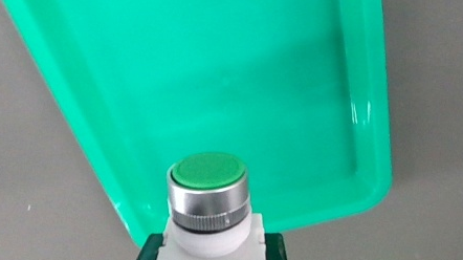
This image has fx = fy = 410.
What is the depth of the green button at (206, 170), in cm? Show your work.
Real size ≈ 2.5 cm
Opposite edges: (172, 170), (244, 170)
Apparent size = 244 − 172 = 72 px
Distance = focal length × real size / apparent size = 410 × 2.5 / 72 = 14.2 cm
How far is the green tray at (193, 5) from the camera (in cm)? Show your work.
Real size ≈ 26.4 cm
Opposite edges: (39, 66), (382, 31)
Apparent size = √((382 − 39)² + (66 − 31)²) = 345 px
Distance = focal length × real size / apparent size = 410 × 26.4 / 345 = 31.4 cm
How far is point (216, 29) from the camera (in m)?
0.331
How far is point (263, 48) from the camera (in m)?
0.342
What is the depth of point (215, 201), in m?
0.129
